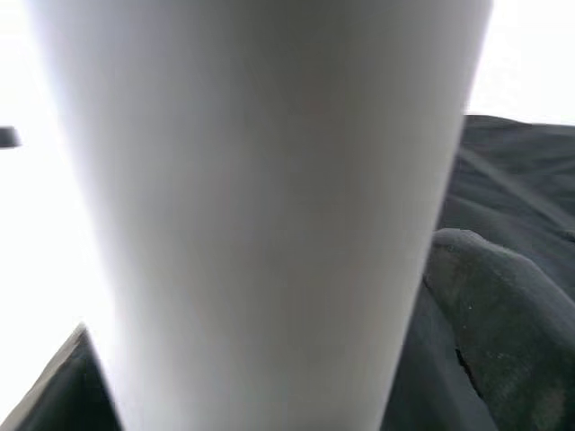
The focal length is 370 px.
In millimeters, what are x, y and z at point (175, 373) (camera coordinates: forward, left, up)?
(55, 17, -25)

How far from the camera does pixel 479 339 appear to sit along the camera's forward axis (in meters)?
0.069

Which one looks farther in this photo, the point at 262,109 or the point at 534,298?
the point at 534,298

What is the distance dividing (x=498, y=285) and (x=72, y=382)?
3.05 inches

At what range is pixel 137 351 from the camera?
5.6cm

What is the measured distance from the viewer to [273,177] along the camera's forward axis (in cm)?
3.7

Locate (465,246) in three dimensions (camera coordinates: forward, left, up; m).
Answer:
(0.075, -0.037, -0.008)

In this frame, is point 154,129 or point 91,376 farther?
point 91,376

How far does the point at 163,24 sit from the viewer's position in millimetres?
35

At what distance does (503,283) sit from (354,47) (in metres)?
0.055

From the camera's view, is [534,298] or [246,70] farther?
[534,298]

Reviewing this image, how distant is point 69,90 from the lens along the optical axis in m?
0.039

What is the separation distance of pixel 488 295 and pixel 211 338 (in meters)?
0.054

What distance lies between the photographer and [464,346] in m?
0.071

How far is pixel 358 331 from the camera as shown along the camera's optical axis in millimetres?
57

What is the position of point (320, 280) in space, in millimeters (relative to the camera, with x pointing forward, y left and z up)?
(46, -4, -9)

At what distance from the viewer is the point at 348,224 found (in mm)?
43

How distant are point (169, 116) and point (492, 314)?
0.066m

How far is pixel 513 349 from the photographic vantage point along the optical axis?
0.208 ft

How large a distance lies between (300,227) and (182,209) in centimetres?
1.3
